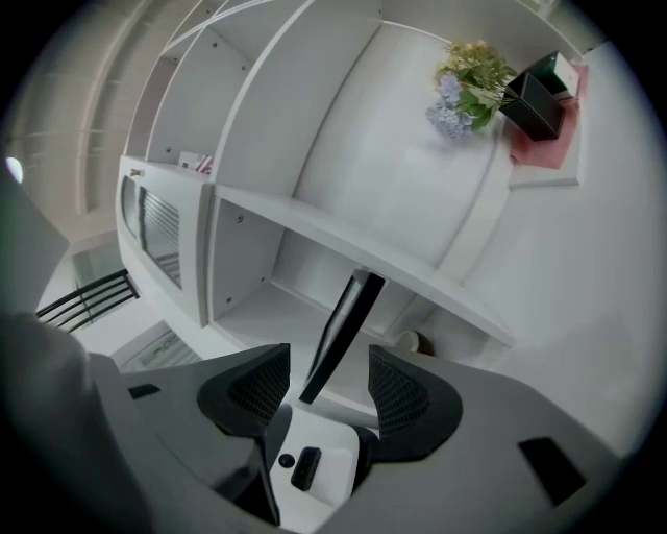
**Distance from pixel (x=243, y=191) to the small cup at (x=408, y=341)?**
0.443 meters

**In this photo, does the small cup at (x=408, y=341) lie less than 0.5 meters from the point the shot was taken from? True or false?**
True

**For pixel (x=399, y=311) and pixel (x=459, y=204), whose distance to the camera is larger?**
Pixel (x=399, y=311)

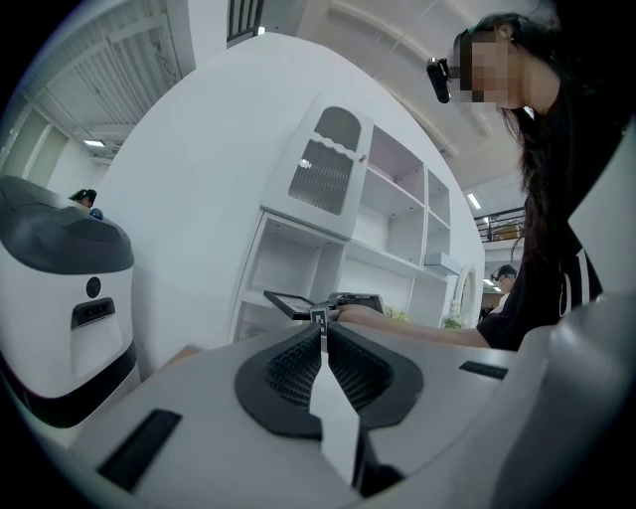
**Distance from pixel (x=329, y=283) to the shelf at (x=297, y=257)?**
0.239 meters

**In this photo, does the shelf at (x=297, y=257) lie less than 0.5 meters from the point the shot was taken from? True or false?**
False

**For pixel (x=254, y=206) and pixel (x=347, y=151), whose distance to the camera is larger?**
Pixel (x=254, y=206)

